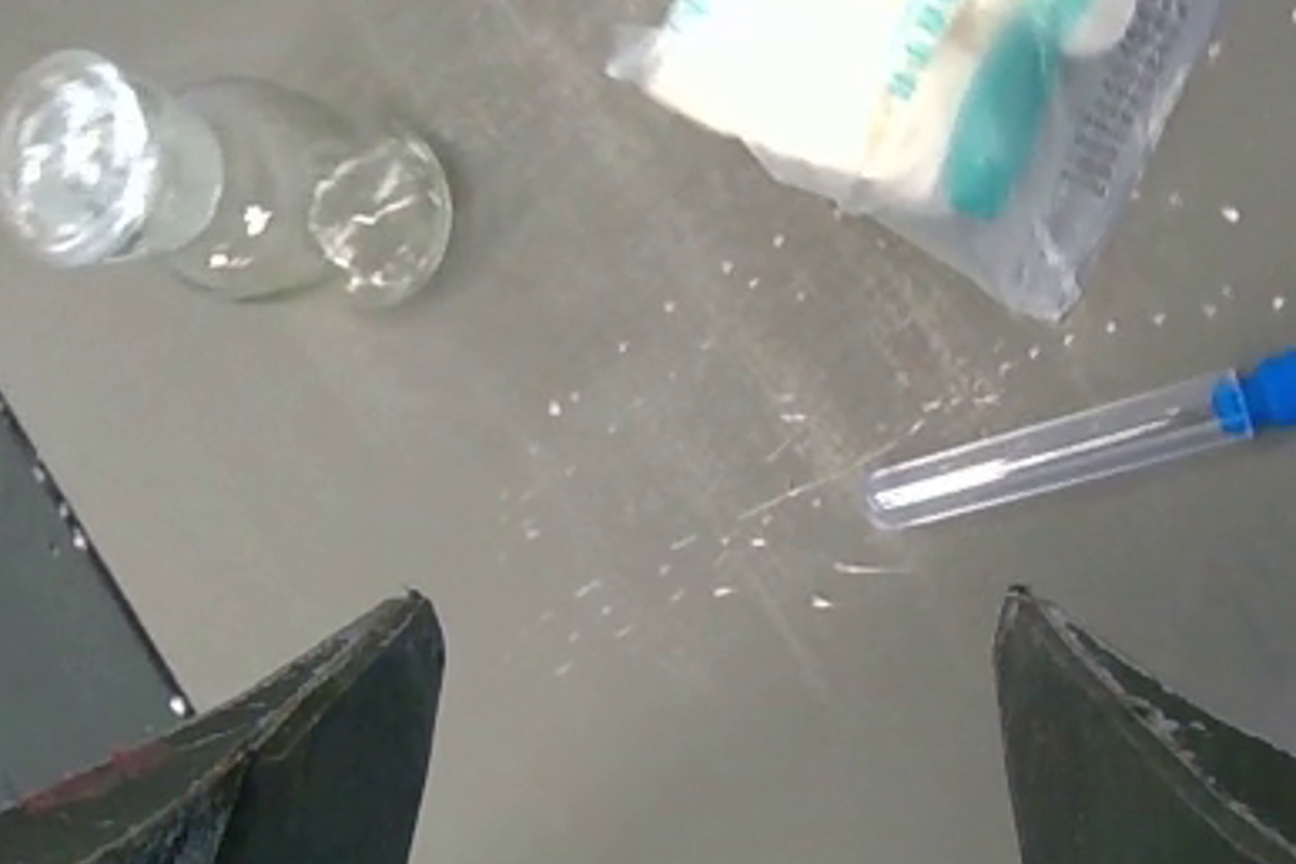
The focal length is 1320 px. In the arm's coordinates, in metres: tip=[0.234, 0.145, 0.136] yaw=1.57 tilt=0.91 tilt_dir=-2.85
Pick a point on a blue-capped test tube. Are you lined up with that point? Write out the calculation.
Blue-capped test tube: pixel (1224, 406)
Spot straight below the gripper: (936, 540)
Offset right in the picture ~ 0.055 m
Offset up in the picture ~ 0.027 m
Picture right, in the arm's axes = (cos(yaw), sin(yaw)) = (cos(1.57), sin(1.57)) = (0.001, 1.000)
Picture up, in the arm's axes = (-sin(yaw), cos(yaw)) = (-1.000, 0.001)
Move = offset right * picture right + offset up * picture up = 0.055 * (0.001, 1.000) + 0.027 * (-1.000, 0.001) = (-0.027, 0.055) m
New position = tip + move = (0.234, 0.145) + (-0.027, 0.055) = (0.207, 0.200) m
Distance to move = sqrt((-0.027)**2 + 0.055**2) = 0.061 m
Lined up (within 0.02 m)? 0.061 >= 0.02, so no
